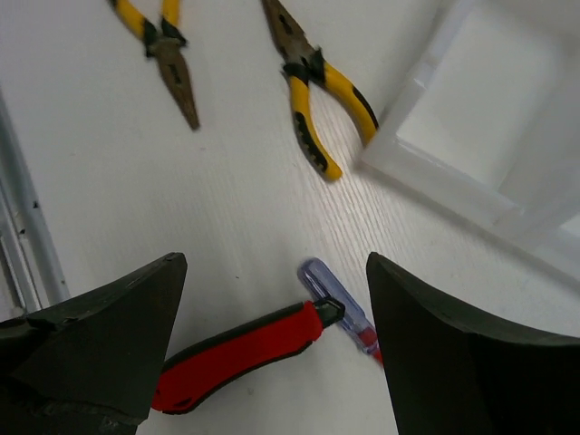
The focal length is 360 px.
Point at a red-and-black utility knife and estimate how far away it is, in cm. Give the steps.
Position in the image: (204, 367)
Opposite edges: (233, 329), (254, 369)
Size in pixels = √((254 − 233)² + (369 − 329)²) = 45 px
Physical size ≈ 3.1 cm
Depth = focal length × physical size / size in pixels = 360 × 3.1 / 45 = 24.8 cm
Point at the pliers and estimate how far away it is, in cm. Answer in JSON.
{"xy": [306, 65], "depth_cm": 26.9}
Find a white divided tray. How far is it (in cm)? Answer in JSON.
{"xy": [480, 131], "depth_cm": 27.7}
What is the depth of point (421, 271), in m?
0.275
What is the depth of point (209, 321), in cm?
27.1
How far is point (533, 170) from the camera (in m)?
0.251
